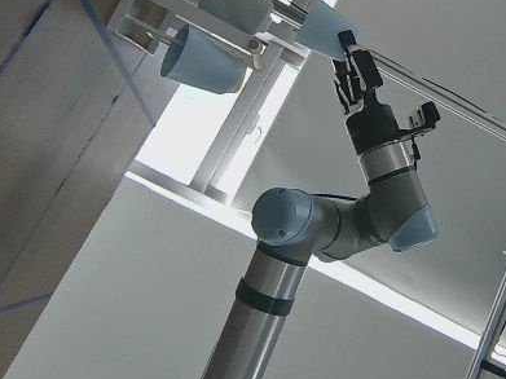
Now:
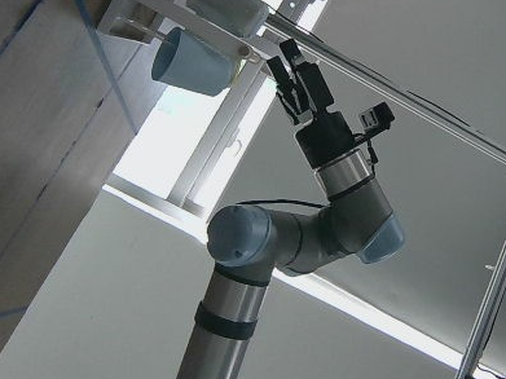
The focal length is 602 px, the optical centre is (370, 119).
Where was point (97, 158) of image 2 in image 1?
[116, 150]
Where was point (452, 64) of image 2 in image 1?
[470, 47]
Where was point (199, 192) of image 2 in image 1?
[221, 178]
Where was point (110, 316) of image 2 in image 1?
[136, 300]
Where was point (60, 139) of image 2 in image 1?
[75, 135]
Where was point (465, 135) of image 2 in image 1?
[479, 122]
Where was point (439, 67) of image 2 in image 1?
[457, 51]
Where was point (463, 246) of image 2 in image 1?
[483, 230]
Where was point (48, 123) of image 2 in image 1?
[62, 121]
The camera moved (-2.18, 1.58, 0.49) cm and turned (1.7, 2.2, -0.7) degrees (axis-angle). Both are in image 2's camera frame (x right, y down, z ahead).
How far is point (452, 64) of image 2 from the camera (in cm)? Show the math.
Match in image 1: (470, 47)
Lens distortion: small
Without the rotation = (470, 47) rotated by (-1.7, -2.2, 0.7) degrees = (447, 66)
Disparity in x = 447 - 452 = -5 px, too small to triangulate
Depth: about 291.3 cm
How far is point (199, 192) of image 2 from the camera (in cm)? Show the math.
Match in image 1: (221, 178)
Lens distortion: small
Without the rotation = (221, 178) rotated by (-1.7, -2.2, 0.7) degrees = (195, 195)
Disparity in x = 195 - 199 = -4 px, too small to triangulate
Depth: about 268.0 cm
